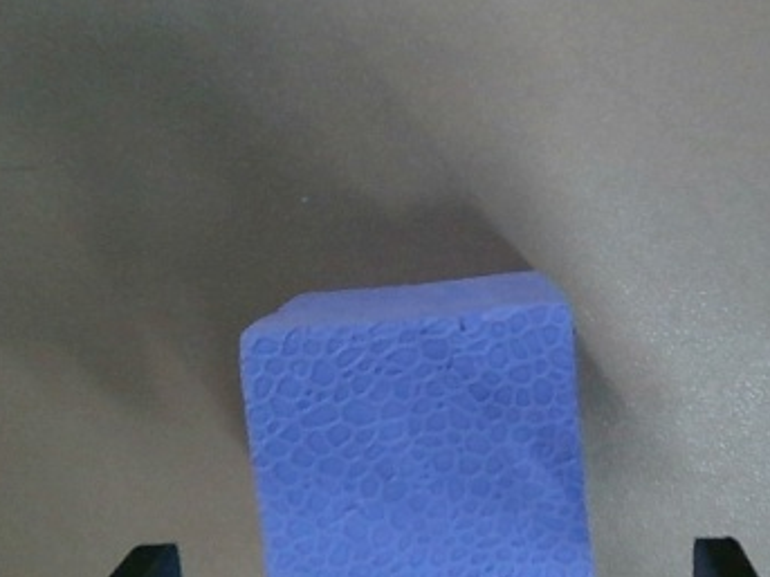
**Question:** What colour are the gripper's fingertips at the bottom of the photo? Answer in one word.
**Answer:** Black

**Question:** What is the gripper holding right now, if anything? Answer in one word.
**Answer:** Nothing

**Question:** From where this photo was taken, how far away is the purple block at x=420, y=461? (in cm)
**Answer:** 15.7

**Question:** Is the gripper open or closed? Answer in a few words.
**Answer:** It is open.

